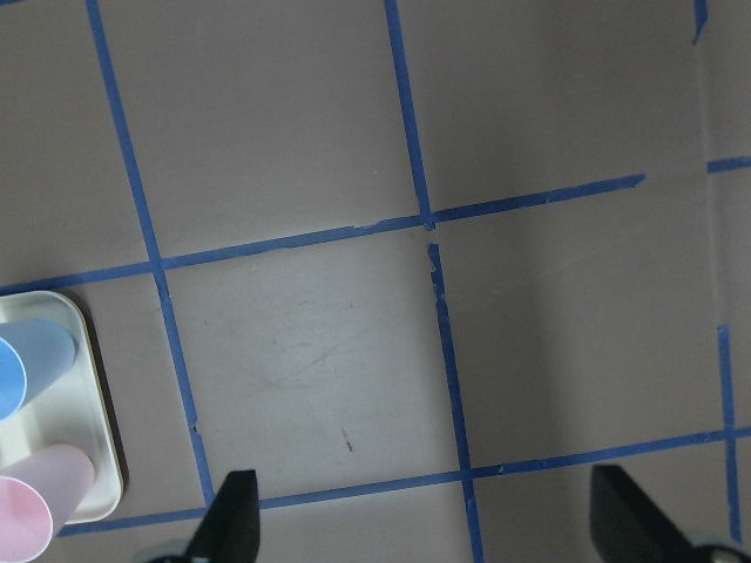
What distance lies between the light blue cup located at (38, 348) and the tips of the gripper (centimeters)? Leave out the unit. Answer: 39.1
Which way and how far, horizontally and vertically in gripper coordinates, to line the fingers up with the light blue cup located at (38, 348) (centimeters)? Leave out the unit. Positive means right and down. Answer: -28.5, 2.5
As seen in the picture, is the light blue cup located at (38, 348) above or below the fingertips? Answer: above
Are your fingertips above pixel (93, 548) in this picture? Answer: yes
